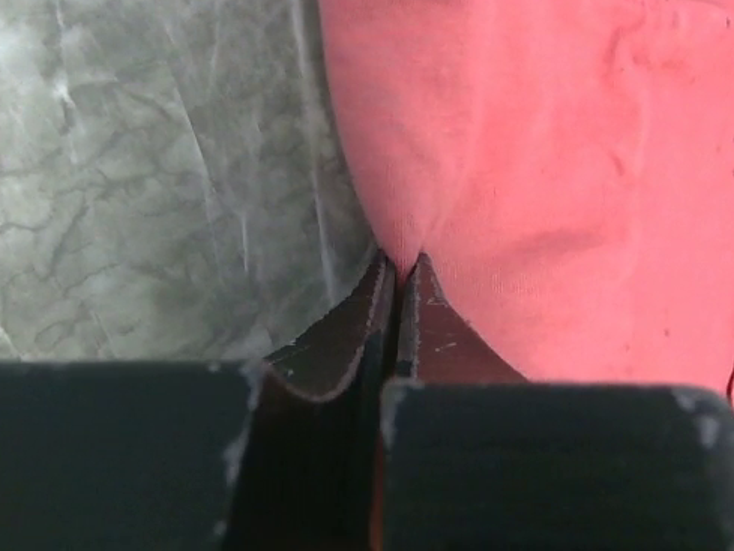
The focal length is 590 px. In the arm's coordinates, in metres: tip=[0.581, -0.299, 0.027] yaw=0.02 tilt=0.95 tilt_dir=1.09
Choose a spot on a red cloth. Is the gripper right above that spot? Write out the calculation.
Red cloth: at (602, 149)
Where the gripper would land: (395, 260)
Error right in the image ~ 0.072 m
Error up in the image ~ 0.030 m
Image right, in the arm's axes = (cos(yaw), sin(yaw)) = (cos(0.02), sin(0.02)) = (1.000, 0.020)
Image up, in the arm's axes = (-sin(yaw), cos(yaw)) = (-0.020, 1.000)
Move = error right * image right + error up * image up = 0.072 * (1.000, 0.020) + 0.030 * (-0.020, 1.000) = (0.071, 0.031) m
New position = tip + move = (0.581, -0.299) + (0.071, 0.031) = (0.652, -0.268) m
Length of the move = sqrt(0.071**2 + 0.031**2) = 0.077 m
Lined up (within 0.02 m)? 0.077 >= 0.02, so no
